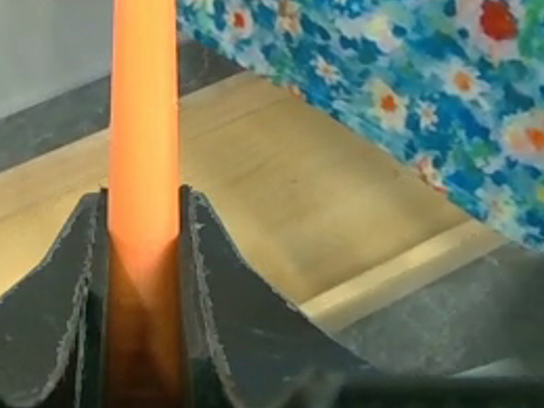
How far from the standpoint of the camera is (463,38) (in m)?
0.423

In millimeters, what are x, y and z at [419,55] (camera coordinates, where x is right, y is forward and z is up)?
(79, 450, 81)

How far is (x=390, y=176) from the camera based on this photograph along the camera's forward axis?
2.501 feet

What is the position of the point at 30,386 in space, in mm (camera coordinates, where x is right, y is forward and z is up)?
(-20, 68, -15)

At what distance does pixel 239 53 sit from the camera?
57.1cm

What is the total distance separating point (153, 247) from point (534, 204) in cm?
36.8

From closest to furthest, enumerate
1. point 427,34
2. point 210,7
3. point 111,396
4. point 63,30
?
point 111,396 < point 427,34 < point 210,7 < point 63,30

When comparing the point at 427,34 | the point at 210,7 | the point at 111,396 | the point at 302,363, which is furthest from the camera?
the point at 210,7

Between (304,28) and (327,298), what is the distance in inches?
9.10

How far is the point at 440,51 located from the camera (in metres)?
0.439

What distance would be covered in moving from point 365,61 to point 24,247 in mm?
367

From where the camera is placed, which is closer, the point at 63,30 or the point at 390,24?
the point at 390,24

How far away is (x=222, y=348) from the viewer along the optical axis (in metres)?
0.082

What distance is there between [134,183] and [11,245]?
0.620m

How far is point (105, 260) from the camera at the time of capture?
0.112 m

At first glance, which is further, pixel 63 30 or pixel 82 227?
pixel 63 30

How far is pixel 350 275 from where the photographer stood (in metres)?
0.709

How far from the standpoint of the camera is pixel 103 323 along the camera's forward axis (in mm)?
102

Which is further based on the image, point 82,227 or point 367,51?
point 367,51

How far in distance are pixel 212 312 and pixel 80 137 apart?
70.9 centimetres

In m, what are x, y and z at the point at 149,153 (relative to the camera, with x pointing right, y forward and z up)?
(-0.018, 0.120, 0.007)

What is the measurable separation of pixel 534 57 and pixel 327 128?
0.394 metres

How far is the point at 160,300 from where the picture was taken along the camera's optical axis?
11.1 cm
